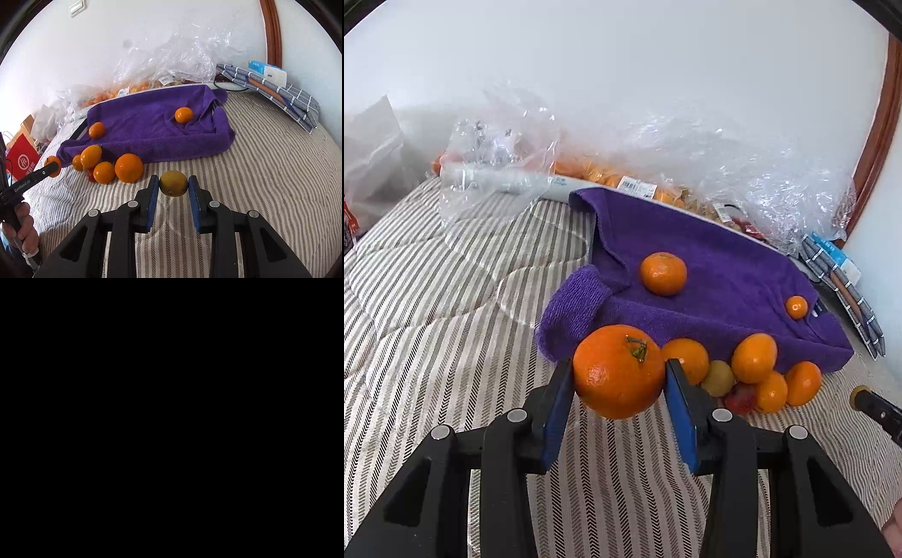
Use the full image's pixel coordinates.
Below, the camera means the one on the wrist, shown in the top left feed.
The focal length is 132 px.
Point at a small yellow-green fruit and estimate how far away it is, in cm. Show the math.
Position in the image: (174, 183)
Edges: (159, 183), (188, 183)
Apparent span = 188 - 159 = 29 px
Real span ~ 2.5 cm
Distance from the camera = focal length * real span / apparent span = 132 * 2.5 / 29 = 11.4 cm
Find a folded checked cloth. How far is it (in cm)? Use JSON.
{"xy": [278, 94], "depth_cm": 21.4}
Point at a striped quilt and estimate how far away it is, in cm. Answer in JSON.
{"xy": [267, 171], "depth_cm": 14.7}
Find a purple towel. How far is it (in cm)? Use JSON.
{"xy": [145, 119], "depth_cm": 28.2}
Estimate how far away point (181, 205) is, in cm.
14.3
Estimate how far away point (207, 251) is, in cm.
9.7
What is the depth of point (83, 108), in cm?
38.2
